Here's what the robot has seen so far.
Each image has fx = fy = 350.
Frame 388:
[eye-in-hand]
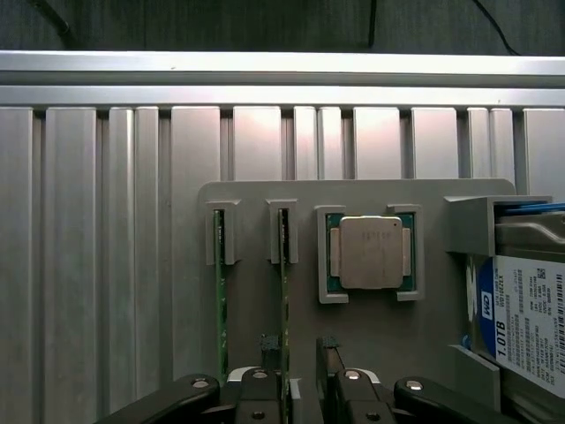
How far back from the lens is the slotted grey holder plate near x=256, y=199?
About 22cm.
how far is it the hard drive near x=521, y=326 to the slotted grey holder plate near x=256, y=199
About 16cm.
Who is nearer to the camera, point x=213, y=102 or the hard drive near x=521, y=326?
The hard drive near x=521, y=326.
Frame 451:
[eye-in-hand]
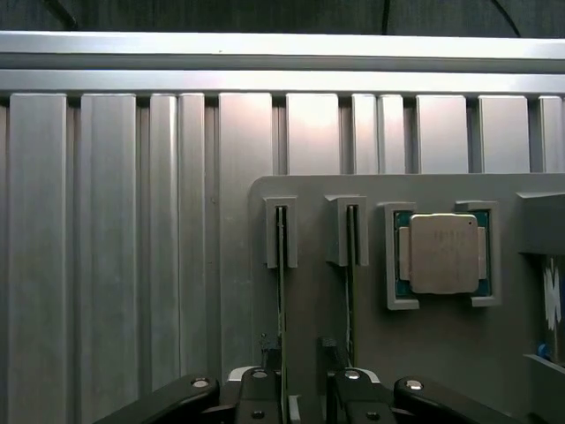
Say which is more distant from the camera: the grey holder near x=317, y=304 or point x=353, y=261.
The grey holder near x=317, y=304.
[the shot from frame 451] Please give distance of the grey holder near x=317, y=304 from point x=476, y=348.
About 10cm.
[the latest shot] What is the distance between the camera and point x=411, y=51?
About 21cm.
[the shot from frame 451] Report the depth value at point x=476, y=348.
About 20cm.
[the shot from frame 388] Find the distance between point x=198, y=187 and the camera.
About 22cm.
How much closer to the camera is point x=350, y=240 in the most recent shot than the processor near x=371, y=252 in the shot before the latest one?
4cm.
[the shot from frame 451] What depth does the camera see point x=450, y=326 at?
About 20cm.
